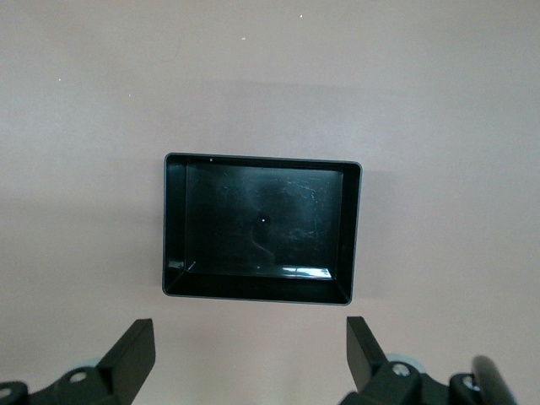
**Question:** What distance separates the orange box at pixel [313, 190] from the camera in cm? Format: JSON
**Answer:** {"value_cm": null}

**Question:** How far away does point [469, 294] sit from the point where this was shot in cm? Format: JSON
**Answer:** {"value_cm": 64.2}

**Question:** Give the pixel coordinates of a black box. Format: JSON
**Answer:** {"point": [174, 228]}

